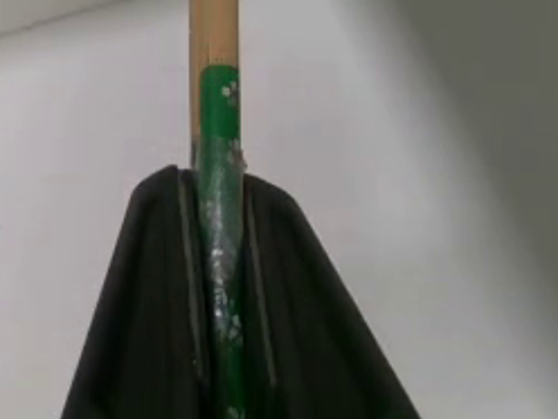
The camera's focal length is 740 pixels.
Q1. What's the front-to-back distance from point <129, 302> to point <113, 107>, relative to the camera? Round it.
A1. Approximately 11 inches.

Q2. How much distance lies between point <354, 84> and point <55, 208>, point to point? Round it.
A2. Approximately 7 inches.

Q3. Please tell me the depth of point <181, 215> as seen from the camera. Round it.
A3. Approximately 5 inches.

Q4. If I'm looking through this camera, how far away is point <502, 192>? Round it.
A4. Approximately 16 inches.

Q5. Point <55, 208> — depth? Round it.
A5. Approximately 15 inches.

Q6. Let me know the depth of point <286, 48>. Round it.
A6. Approximately 17 inches.

